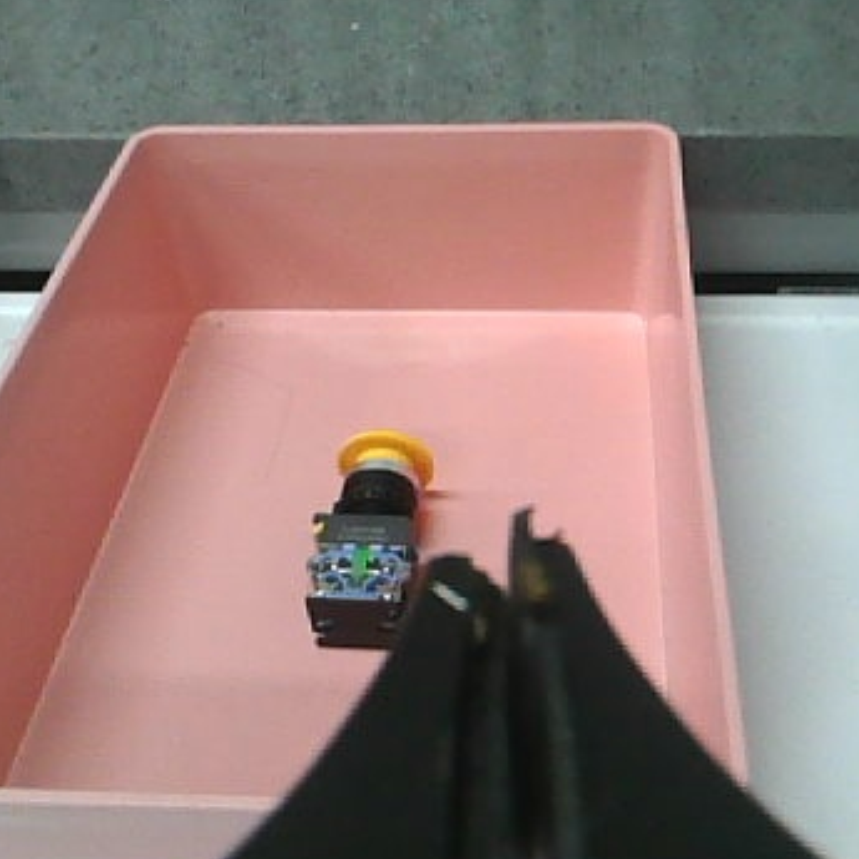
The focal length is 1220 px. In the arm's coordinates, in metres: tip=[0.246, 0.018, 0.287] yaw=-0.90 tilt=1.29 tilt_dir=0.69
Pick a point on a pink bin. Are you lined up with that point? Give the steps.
Pink bin: at (75, 688)
Spot straight below the gripper: below the picture
Offset right in the picture ~ -0.168 m
Offset up in the picture ~ 0.197 m
Picture right, in the arm's axes = (cos(yaw), sin(yaw)) = (cos(-0.90), sin(-0.90)) = (0.622, -0.783)
Picture up, in the arm's axes = (-sin(yaw), cos(yaw)) = (0.783, 0.622)
Move = offset right * picture right + offset up * picture up = -0.168 * (0.622, -0.783) + 0.197 * (0.783, 0.622) = (0.050, 0.254) m
Goal = tip + move = (0.246, 0.018) + (0.050, 0.254) = (0.296, 0.272) m
Distance to move = sqrt(0.050**2 + 0.254**2) = 0.259 m
Lined up (within 0.02 m)? 0.259 >= 0.02, so no
